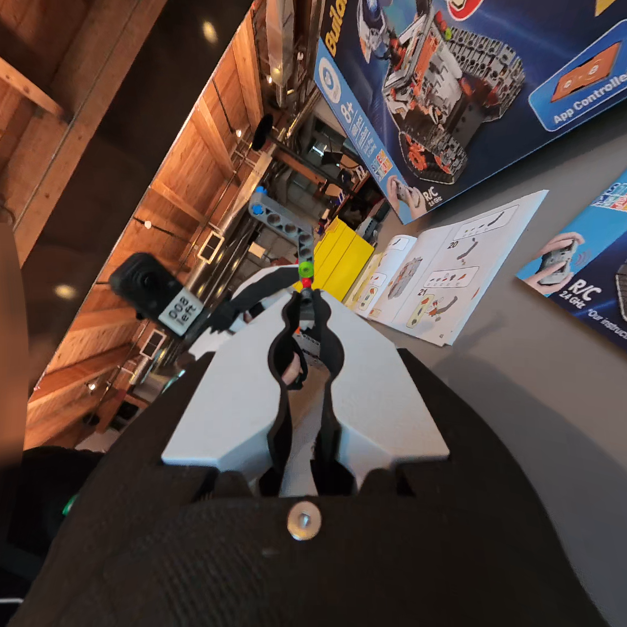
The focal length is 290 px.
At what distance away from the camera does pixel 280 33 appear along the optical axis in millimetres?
4071

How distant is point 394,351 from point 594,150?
8.05 inches

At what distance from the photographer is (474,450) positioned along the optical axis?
0.214ft

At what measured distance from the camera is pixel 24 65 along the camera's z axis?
7.578 ft

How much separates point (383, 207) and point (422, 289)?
48.9 cm

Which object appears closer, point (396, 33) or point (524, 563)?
point (524, 563)

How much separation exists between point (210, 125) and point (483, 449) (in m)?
5.615

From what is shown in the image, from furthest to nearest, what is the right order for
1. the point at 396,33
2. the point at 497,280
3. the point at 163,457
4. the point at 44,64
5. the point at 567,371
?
the point at 44,64
the point at 396,33
the point at 497,280
the point at 567,371
the point at 163,457

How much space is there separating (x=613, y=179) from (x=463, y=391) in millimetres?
137

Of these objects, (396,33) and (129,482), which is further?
(396,33)

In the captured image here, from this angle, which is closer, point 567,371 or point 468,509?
point 468,509

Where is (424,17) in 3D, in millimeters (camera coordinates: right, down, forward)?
(77, -205, 208)

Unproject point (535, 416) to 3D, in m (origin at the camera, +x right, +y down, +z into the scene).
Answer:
(0.093, 0.044, 0.123)

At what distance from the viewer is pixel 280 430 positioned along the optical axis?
0.233 feet

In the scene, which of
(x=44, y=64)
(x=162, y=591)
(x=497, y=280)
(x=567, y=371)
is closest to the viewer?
(x=162, y=591)

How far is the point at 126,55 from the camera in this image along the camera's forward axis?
2.611 meters

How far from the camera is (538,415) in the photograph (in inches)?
4.79

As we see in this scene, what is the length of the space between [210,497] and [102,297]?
5.813 metres

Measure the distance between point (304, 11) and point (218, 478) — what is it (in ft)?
22.945

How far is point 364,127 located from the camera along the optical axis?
1.132 ft

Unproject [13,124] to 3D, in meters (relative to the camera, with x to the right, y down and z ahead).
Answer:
(-2.546, -1.600, 2.472)

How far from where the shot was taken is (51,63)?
2.475 m

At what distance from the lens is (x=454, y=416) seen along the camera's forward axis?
73 mm
